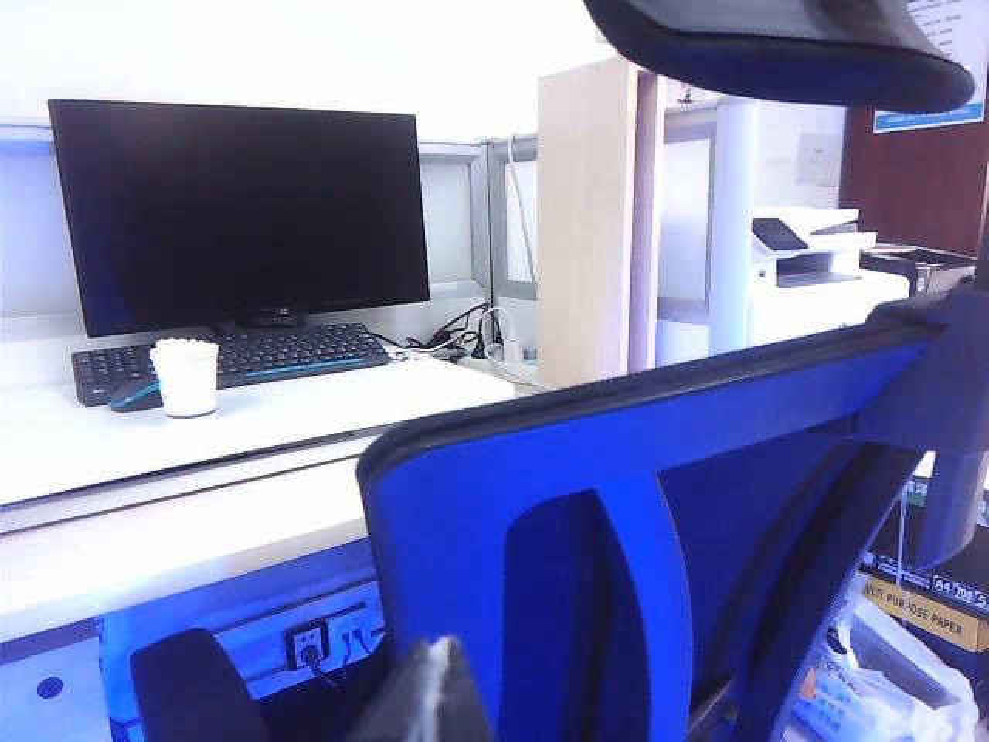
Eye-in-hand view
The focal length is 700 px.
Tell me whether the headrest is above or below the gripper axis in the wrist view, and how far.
Up: 6 cm

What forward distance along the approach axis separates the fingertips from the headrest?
26 cm

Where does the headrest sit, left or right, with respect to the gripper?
Right

